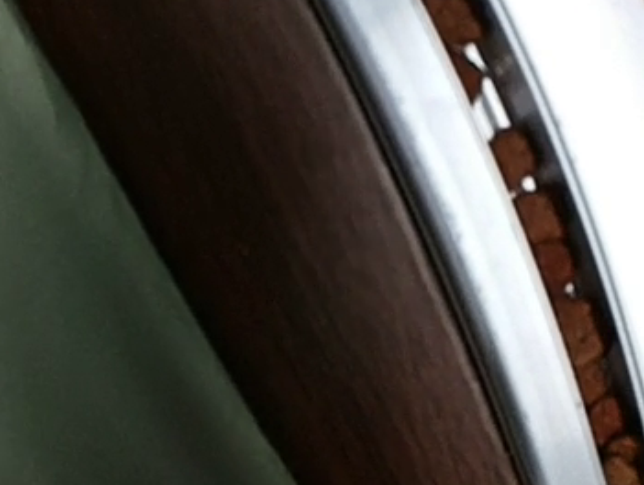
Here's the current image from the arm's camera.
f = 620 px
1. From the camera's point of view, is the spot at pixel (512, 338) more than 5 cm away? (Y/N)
Y
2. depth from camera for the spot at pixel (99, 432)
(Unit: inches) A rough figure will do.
~3 in
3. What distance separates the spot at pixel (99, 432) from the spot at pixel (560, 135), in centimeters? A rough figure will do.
~7 cm
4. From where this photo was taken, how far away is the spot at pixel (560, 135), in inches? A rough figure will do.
~3 in
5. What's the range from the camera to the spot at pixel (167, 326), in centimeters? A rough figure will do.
~8 cm
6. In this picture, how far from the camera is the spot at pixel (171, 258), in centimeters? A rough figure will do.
~8 cm
